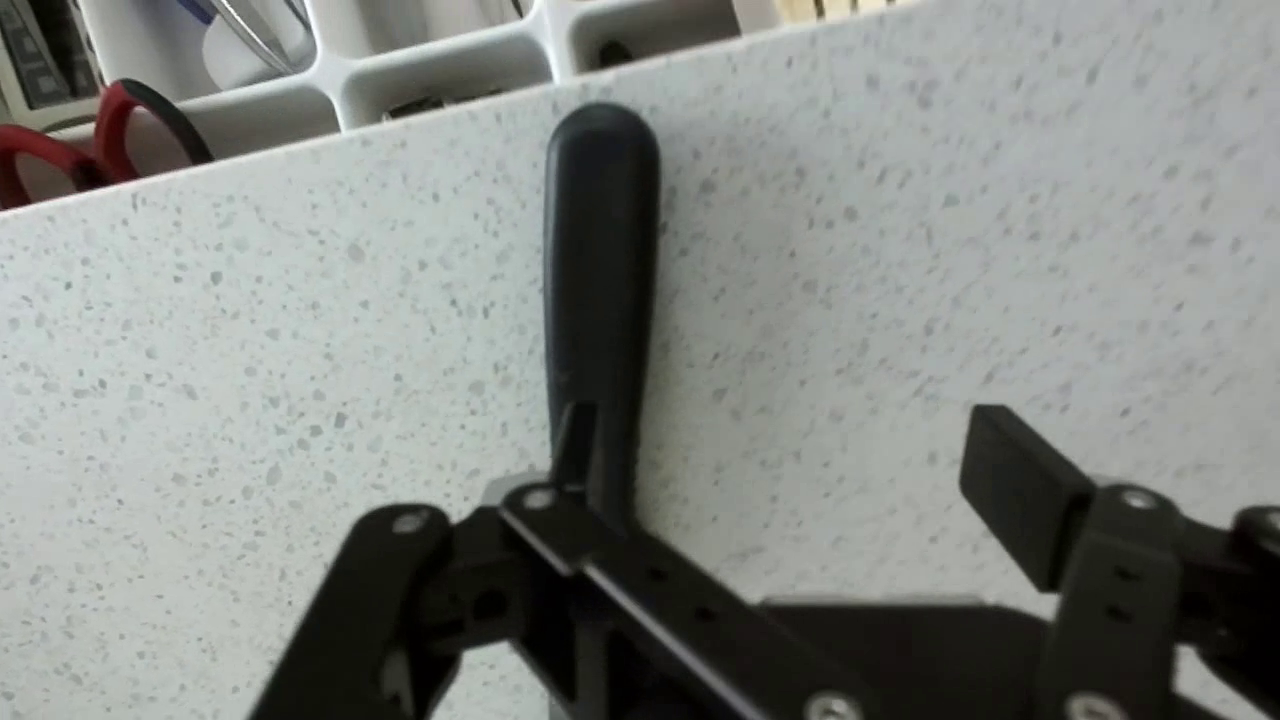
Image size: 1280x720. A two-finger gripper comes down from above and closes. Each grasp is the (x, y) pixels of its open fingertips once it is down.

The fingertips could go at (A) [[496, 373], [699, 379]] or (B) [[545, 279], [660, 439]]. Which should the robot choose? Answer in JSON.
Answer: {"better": "A", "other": "finger_hits_object"}

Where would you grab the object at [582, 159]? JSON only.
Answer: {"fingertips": [[507, 314], [695, 321]]}

